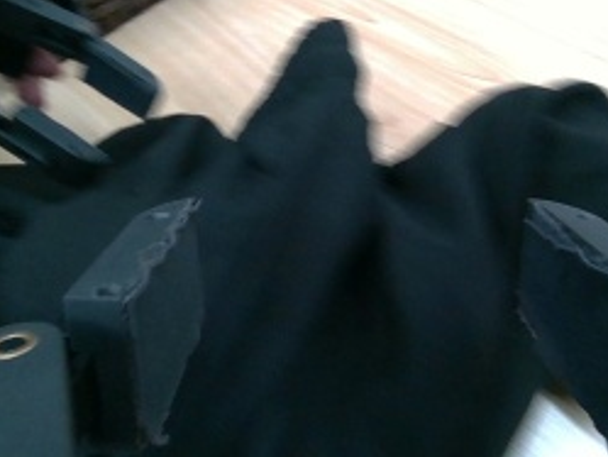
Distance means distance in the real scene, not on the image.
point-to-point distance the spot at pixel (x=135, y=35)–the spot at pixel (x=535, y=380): 363 millimeters
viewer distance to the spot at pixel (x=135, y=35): 405 millimeters
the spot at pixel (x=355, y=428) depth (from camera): 195 millimeters
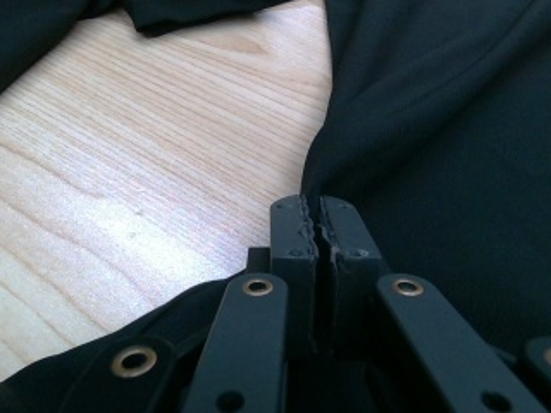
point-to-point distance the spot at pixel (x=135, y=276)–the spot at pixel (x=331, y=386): 60 millimeters
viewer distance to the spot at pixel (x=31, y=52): 144 millimeters
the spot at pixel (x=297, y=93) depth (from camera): 153 millimeters
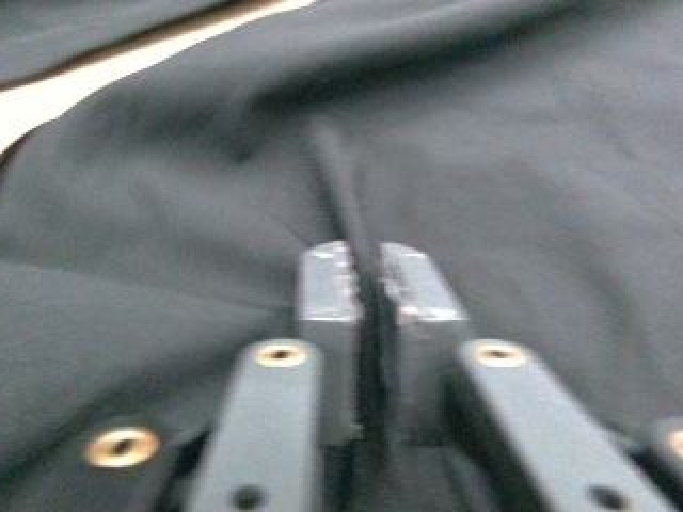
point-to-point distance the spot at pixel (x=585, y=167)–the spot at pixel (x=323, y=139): 90 millimeters
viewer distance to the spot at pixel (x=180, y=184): 158 millimeters
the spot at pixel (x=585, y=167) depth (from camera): 160 millimeters
